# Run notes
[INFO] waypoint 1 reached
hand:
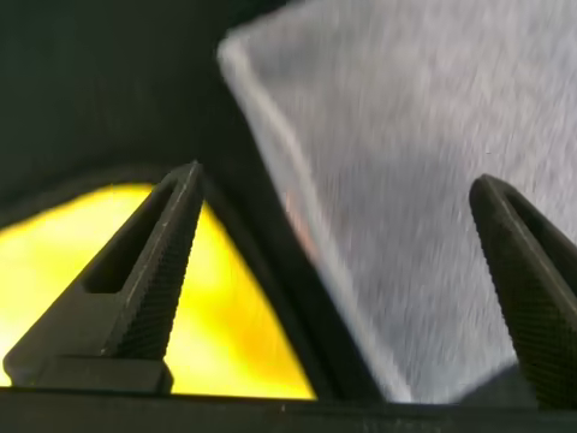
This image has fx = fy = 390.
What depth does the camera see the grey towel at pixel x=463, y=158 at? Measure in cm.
15.6
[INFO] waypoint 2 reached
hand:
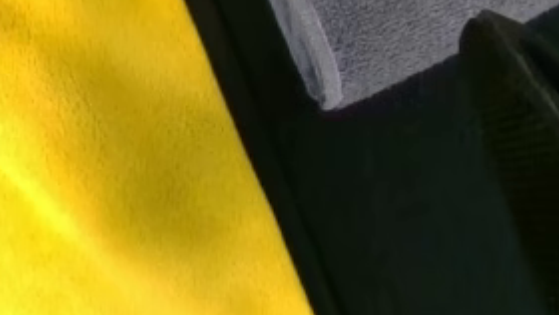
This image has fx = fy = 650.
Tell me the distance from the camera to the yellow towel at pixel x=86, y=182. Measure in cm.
20.0
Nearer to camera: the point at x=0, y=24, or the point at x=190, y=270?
point at x=0, y=24
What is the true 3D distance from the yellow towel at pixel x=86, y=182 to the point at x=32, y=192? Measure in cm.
1.7
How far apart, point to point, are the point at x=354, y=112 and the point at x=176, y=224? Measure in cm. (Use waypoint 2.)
7.0
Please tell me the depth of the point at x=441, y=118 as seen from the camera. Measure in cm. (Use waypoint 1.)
15.6
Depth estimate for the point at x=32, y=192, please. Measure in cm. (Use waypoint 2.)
19.6
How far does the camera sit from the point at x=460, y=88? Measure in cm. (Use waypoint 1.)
15.8
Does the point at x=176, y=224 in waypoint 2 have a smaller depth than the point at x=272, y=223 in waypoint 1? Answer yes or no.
No
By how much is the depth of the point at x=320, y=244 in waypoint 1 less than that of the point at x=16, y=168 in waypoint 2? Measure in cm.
3.9
